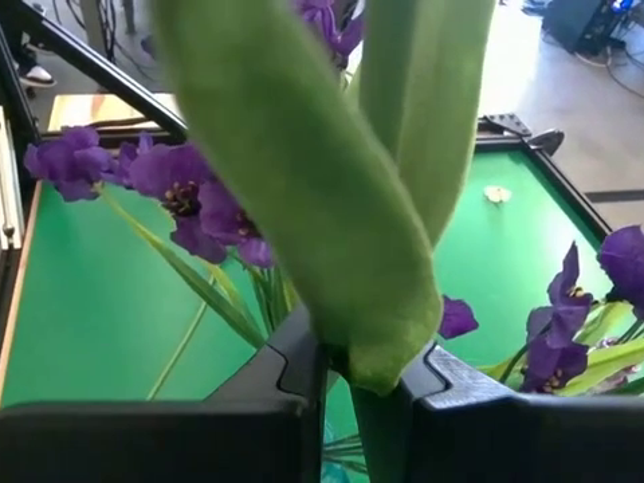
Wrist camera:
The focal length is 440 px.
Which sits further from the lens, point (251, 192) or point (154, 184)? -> Point (154, 184).
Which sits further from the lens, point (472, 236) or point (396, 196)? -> Point (472, 236).
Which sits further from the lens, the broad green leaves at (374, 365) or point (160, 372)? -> Point (160, 372).
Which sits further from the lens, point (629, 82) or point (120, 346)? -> Point (629, 82).
